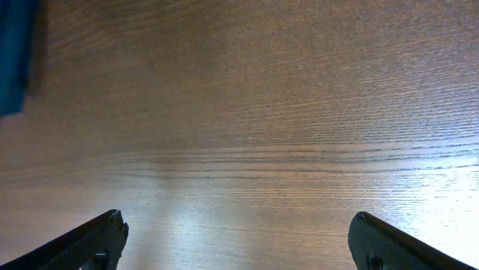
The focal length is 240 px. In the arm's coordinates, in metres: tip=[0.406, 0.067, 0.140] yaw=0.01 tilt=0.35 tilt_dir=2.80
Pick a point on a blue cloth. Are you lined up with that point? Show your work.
Blue cloth: pixel (12, 67)
Going straight down, the gripper lands at: (290, 125)
Error right in the image ≈ -0.356 m
Error up in the image ≈ 0.047 m
Image right, in the arm's axes = (cos(yaw), sin(yaw)) = (cos(0.01), sin(0.01)) = (1.000, 0.010)
Image up, in the arm's axes = (-sin(yaw), cos(yaw)) = (-0.010, 1.000)
Move = error right × image right + error up × image up = -0.356 × (1.000, 0.010) + 0.047 × (-0.010, 1.000) = (-0.356, 0.043) m
Goal = tip + move = (0.406, 0.067) + (-0.356, 0.043) = (0.050, 0.110) m
Distance to move = √((-0.356)² + 0.043²) = 0.359 m
Lined up (within 0.02 m)? 0.359 ≥ 0.02, so no
